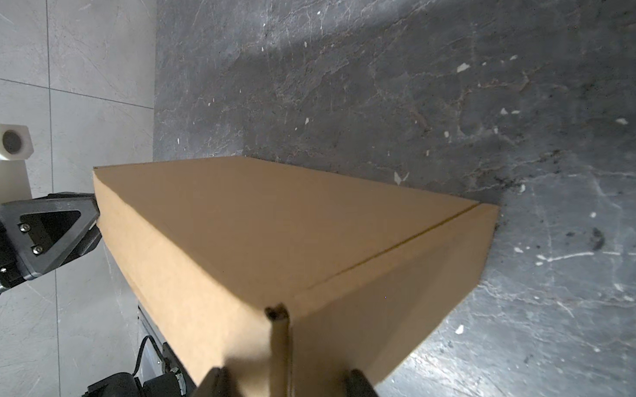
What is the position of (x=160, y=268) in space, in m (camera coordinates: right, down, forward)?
(-0.073, 0.030, 0.126)

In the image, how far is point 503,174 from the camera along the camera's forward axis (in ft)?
0.613

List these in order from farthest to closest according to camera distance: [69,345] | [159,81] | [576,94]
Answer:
[69,345] → [159,81] → [576,94]

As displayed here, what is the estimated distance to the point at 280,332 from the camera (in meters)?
0.067

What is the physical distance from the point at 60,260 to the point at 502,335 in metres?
0.358

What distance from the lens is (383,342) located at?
4.28 inches

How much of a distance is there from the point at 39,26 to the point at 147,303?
2.118 feet

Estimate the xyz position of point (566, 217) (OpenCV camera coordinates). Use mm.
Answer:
(130, 10, 168)

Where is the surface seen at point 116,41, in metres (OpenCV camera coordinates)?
(-0.428, -0.309, 0.593)

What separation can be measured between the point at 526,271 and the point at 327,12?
9.69 inches

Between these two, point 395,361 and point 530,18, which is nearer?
point 395,361

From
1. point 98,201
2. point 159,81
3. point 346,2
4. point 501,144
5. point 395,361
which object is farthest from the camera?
point 159,81

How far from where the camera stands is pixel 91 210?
243 millimetres

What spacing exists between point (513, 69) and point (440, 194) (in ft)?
0.249

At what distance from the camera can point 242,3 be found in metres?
0.368

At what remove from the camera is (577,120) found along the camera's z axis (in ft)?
0.548

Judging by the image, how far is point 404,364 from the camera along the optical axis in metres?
0.226

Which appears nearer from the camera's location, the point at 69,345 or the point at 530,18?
the point at 530,18

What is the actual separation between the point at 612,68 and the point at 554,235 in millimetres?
79

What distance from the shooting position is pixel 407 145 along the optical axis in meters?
0.226

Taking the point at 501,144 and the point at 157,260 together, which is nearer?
the point at 157,260

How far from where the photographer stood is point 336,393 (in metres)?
0.090

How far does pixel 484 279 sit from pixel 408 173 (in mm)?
82
